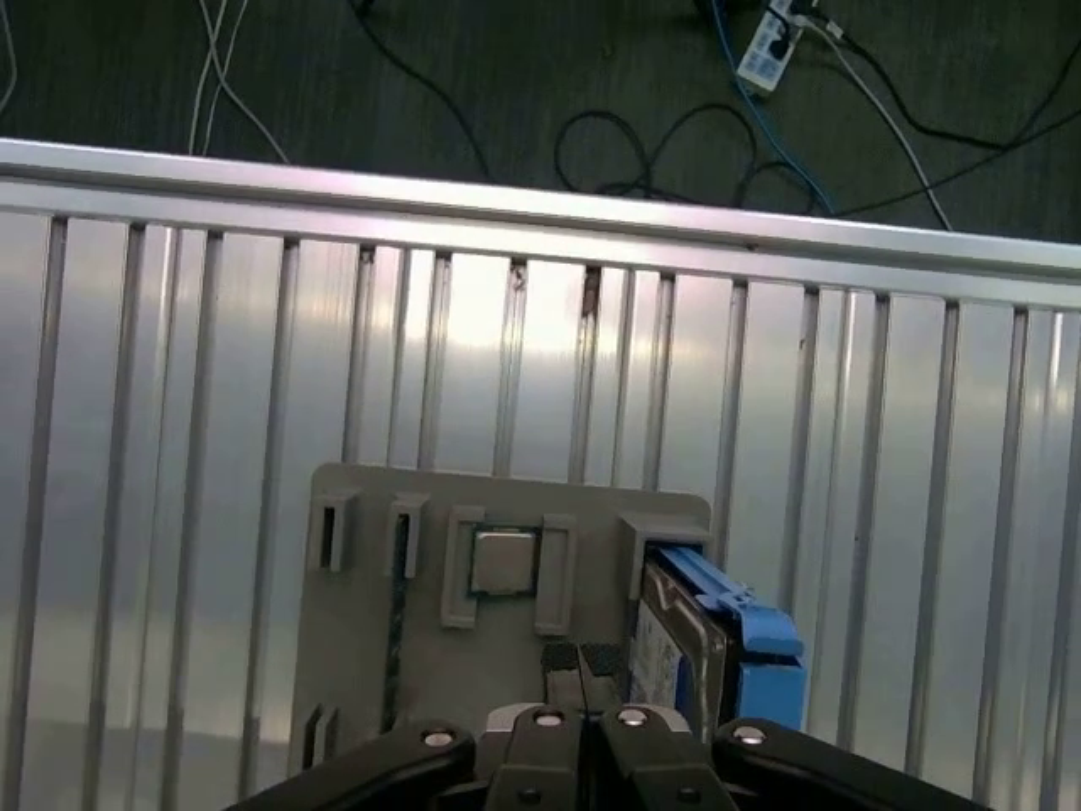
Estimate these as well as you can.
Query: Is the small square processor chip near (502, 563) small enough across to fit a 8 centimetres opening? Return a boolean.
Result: true
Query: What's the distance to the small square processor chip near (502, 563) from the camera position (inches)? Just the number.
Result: 13
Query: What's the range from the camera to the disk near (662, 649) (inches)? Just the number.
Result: 11
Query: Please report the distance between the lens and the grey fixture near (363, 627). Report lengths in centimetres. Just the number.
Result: 34
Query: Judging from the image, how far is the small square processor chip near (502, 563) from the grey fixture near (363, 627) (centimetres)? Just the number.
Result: 8
